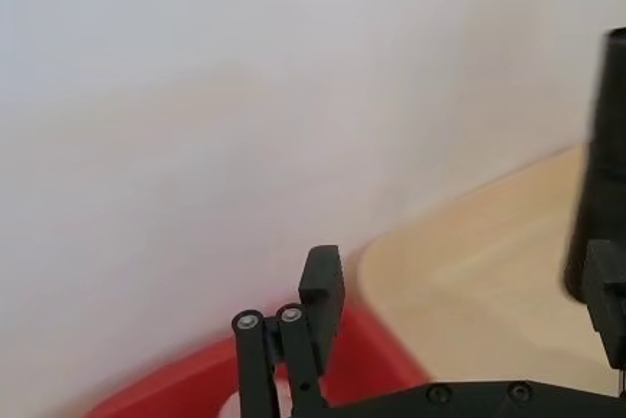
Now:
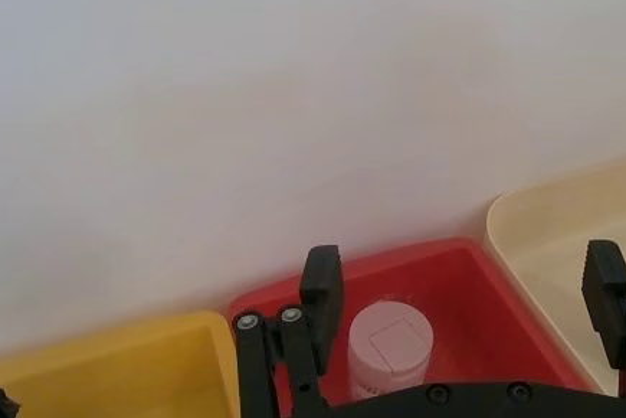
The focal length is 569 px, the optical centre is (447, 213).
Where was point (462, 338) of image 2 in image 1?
[352, 391]
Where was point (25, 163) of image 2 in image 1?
out of view
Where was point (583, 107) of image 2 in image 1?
[436, 143]
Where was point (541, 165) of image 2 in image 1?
[406, 204]
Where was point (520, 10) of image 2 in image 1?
[346, 68]
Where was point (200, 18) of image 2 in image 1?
out of view
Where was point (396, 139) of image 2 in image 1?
[239, 214]
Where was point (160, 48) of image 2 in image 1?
out of view
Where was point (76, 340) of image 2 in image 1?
out of view
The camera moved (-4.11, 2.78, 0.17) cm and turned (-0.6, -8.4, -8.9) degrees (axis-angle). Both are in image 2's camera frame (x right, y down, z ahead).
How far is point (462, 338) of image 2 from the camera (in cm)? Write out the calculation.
In image 1: (352, 391)
Lens distortion: small
Corrected for the turn = (352, 391) rotated by (0.6, 8.4, 8.9) degrees = (411, 371)
Shift in x = 411 - 462 = -51 px
Pixels from centre = 411 - 447 = -36 px
Depth = (focal length * move right - pixels from centre * move ahead) / shift = (569 * (-4.11) - (-36) * 0.17) / (-51) = (-2338.59 - (-6.12)) / (-51) = -2332.47 / (-51) = 45.7 cm
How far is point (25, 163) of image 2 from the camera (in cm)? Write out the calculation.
In image 1: out of view, so can't triangulate
Depth by eye ≈ 23.6 cm
